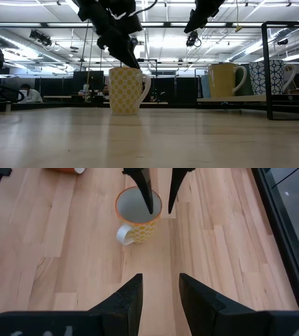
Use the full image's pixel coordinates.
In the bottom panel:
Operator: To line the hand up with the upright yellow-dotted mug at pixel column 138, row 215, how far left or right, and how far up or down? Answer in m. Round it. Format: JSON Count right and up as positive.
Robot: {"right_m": -0.03, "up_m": 0.02}
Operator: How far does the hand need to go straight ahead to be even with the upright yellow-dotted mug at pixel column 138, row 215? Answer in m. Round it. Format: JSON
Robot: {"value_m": 0.22}
